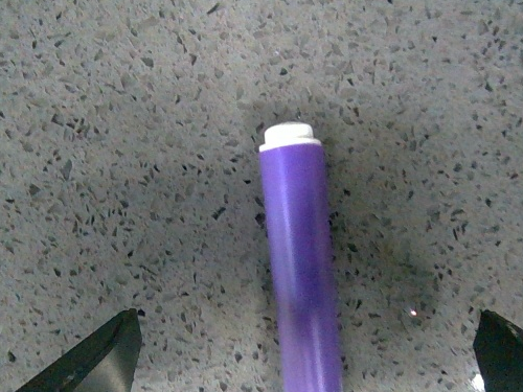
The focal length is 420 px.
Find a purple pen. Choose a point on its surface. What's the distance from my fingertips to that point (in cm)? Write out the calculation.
Where the fingertips would meet: at (303, 327), depth: about 10.2 cm
Purple pen: at (291, 155), depth: about 9.7 cm
Ahead = object depth - fingertip depth = 9.7 - 10.2 = -0.5 cm
Right of the fingertips: about -0.3 cm
Down from the fingertips: about -4.1 cm
Total distance = sqrt(ahead^2 + right^2 + down^2) = sqrt((-0.5)^2 + (-0.3)^2 + (-4.1)^2) = 4.1 cm
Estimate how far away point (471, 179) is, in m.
0.11
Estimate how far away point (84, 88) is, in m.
0.11
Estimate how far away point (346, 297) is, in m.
0.11
